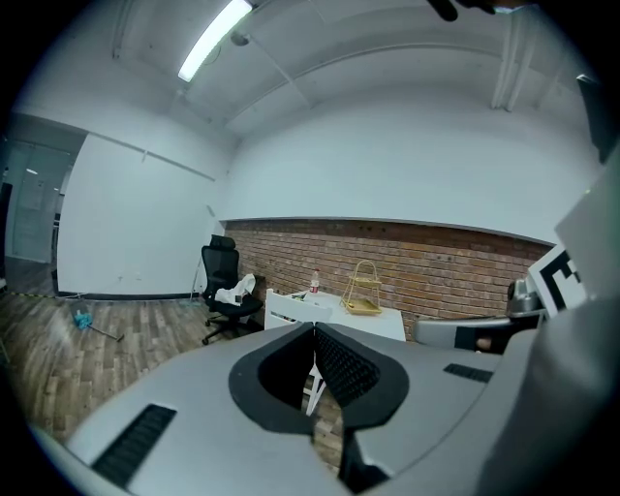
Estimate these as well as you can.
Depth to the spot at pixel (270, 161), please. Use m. About 1.677 m from the camera.
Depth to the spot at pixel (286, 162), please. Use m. About 1.532 m from the camera.
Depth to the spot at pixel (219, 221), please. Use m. About 2.244 m from the camera.
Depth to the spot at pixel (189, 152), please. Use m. About 1.609 m from the camera.
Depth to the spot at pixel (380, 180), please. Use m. About 1.016 m from the camera.
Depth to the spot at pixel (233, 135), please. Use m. About 2.124 m from the camera.
